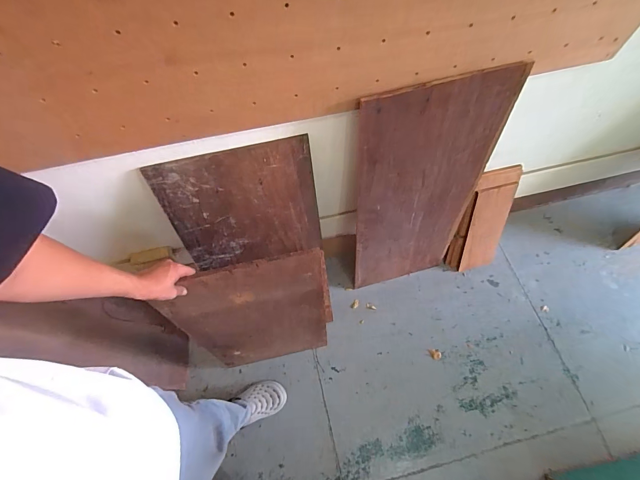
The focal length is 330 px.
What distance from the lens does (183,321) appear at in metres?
0.866

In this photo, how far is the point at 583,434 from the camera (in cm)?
114.8

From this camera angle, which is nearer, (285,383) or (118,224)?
(118,224)

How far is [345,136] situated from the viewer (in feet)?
2.470

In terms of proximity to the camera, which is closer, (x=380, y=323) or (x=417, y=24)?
(x=417, y=24)

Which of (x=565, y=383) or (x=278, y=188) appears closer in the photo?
(x=278, y=188)

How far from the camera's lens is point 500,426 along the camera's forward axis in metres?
1.160

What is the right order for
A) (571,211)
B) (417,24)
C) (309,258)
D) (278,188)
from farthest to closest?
1. (571,211)
2. (278,188)
3. (309,258)
4. (417,24)

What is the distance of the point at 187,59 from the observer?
20.88 inches

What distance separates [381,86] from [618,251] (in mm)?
1443

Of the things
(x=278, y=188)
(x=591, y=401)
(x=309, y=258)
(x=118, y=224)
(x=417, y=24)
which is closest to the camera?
(x=417, y=24)

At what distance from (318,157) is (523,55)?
0.482 metres

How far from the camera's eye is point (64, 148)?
0.624 meters

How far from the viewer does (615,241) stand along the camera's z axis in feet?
4.728

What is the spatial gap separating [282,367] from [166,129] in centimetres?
95.8

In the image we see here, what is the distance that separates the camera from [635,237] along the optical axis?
1.409m

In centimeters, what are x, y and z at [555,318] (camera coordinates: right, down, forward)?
(94.5, 31.7, 131.9)

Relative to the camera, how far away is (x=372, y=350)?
128.2 centimetres

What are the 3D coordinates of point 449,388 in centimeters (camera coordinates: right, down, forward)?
(48.4, 55.2, 122.3)

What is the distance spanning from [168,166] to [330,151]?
37.3 centimetres

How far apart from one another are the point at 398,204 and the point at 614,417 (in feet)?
3.643

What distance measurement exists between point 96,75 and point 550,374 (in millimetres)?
1607

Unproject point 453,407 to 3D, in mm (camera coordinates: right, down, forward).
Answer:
(486, 613, 1197)
